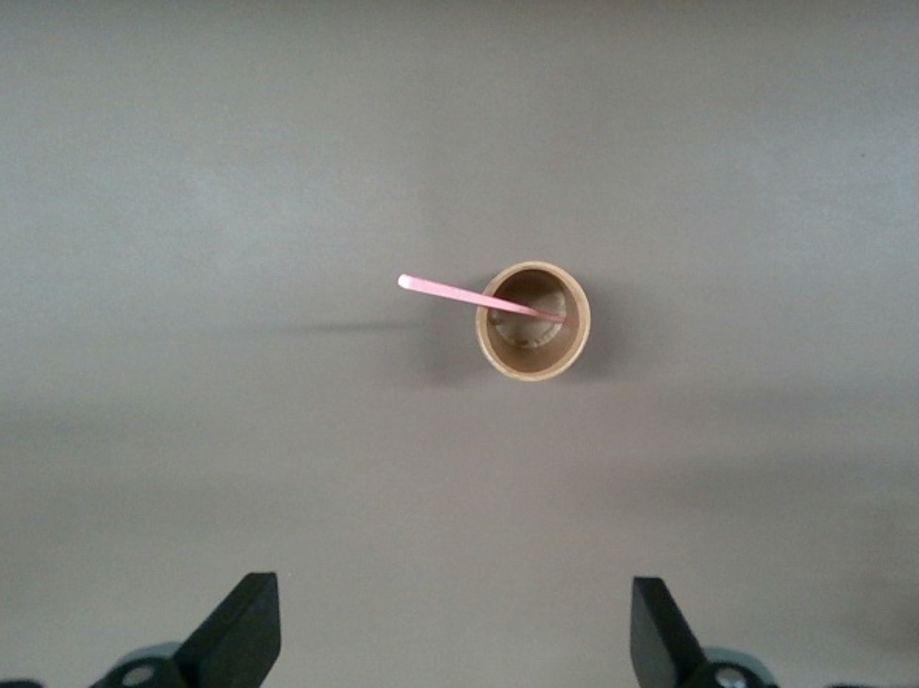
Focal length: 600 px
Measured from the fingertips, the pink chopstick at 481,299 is 28.1 centimeters away.
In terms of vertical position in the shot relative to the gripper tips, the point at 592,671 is further down.
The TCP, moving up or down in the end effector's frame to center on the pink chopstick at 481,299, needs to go 7.9 centimeters up.
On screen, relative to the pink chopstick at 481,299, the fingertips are lower.
